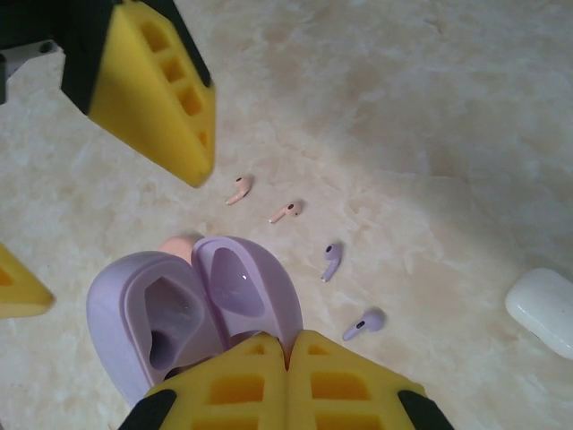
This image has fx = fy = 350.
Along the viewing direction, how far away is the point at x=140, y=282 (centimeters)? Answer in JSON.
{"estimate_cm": 8}
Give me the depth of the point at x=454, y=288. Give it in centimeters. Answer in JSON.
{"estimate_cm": 28}
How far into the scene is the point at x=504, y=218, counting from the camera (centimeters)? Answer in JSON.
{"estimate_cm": 28}
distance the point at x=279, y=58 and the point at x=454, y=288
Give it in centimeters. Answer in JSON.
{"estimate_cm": 31}
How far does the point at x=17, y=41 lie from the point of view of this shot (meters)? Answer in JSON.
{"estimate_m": 0.13}
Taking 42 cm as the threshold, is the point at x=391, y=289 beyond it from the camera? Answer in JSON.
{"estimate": false}
